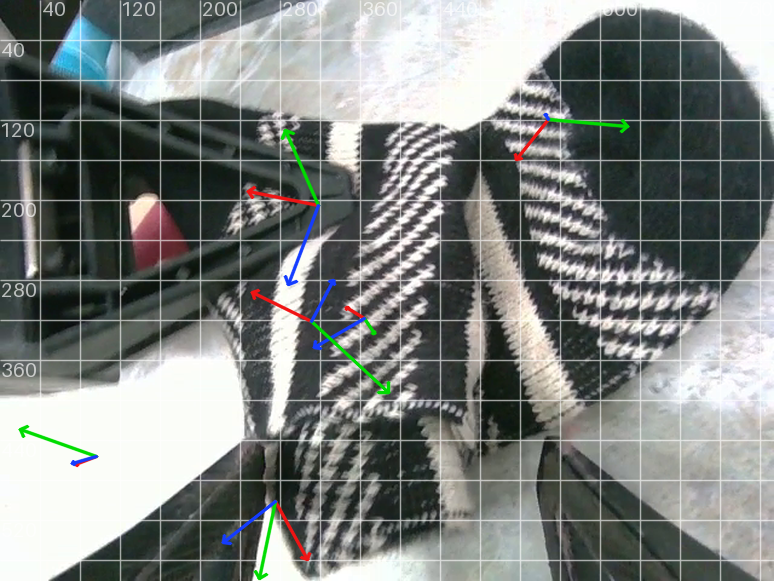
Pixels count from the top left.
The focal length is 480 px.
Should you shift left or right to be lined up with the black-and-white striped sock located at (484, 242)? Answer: Right
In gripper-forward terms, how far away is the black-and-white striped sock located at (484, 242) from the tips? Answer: 0.041 m
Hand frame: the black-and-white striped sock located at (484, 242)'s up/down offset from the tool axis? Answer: Up by 0.032 m
